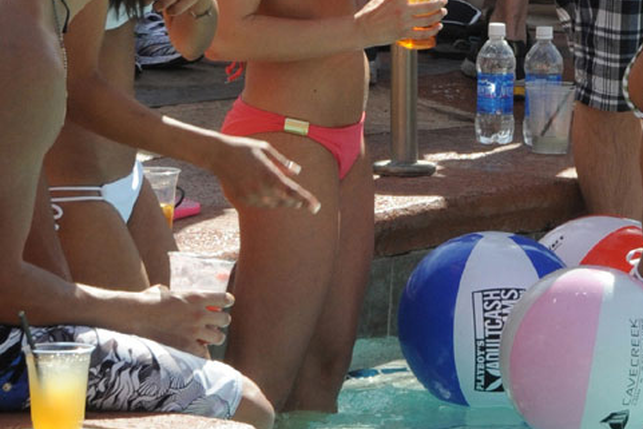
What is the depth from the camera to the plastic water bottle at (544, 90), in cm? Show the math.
Edge pixels: (540, 26), (546, 153)
Physical size across the view ≈ 36.1 cm
Apparent size = √((546 − 540)² + (153 − 26)²) = 127 px
Focal length ≈ 4230 px
Distance = focal length × physical size ÷ apparent size = 4230 × 36.1 ÷ 127 = 1202.4 cm
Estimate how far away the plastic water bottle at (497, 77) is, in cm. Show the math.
Edge pixels: (496, 21), (494, 146)
Physical size across the view ≈ 35.3 cm
Apparent size = √((496 − 494)² + (146 − 21)²) = 125 px
Distance = focal length × physical size ÷ apparent size = 4230 × 35.3 ÷ 125 = 1194.6 cm
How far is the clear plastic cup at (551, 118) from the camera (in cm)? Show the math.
Edge pixels: (546, 81), (546, 154)
Physical size across the view ≈ 20.3 cm
Apparent size = 154 − 81 = 73 px
Distance = focal length × physical size ÷ apparent size = 4230 × 20.3 ÷ 73 = 1176.3 cm
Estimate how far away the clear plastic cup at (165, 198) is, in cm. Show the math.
Edge pixels: (172, 165), (167, 223)
Physical size across the view ≈ 13.6 cm
Apparent size = √((172 − 167)² + (223 − 165)²) = 58 px
Distance = focal length × physical size ÷ apparent size = 4230 × 13.6 ÷ 58 = 991.9 cm
